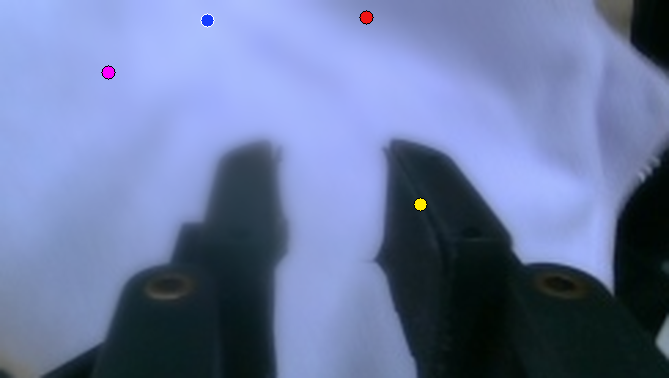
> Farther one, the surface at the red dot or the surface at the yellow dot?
surface at the red dot
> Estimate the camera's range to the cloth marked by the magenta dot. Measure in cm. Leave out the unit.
18.5
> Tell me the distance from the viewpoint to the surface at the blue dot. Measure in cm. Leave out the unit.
20.8
